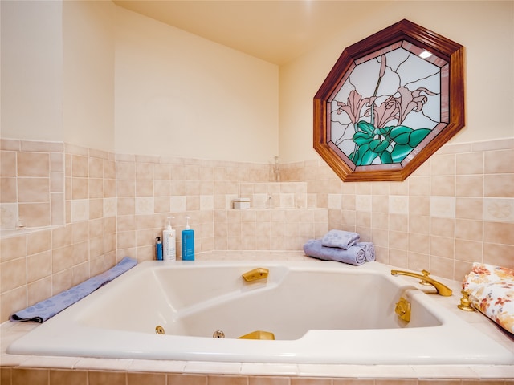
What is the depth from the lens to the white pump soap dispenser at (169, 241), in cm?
159.9
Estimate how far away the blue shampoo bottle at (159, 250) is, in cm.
160.7
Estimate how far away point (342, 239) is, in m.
1.57
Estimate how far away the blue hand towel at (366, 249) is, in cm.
152.2
